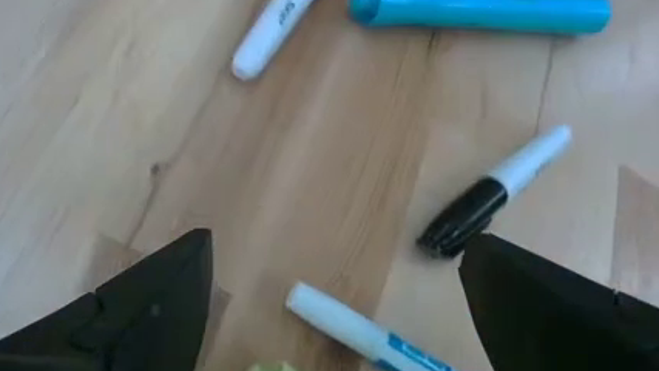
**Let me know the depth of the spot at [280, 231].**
0.155m

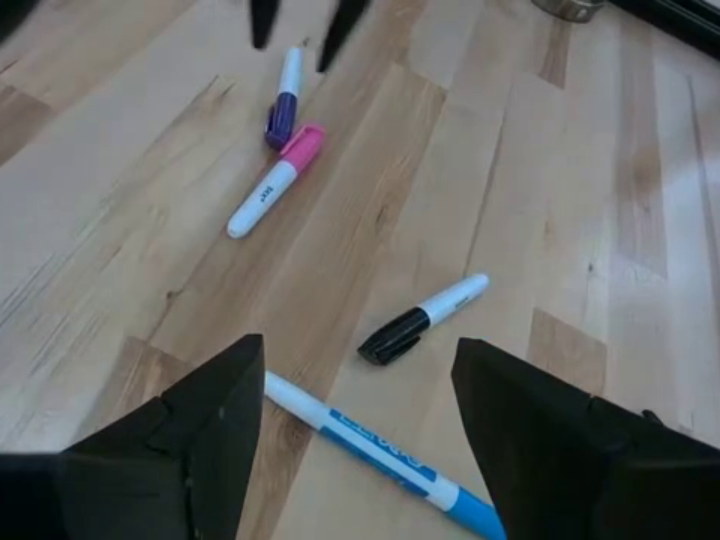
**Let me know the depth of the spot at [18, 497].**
0.033m

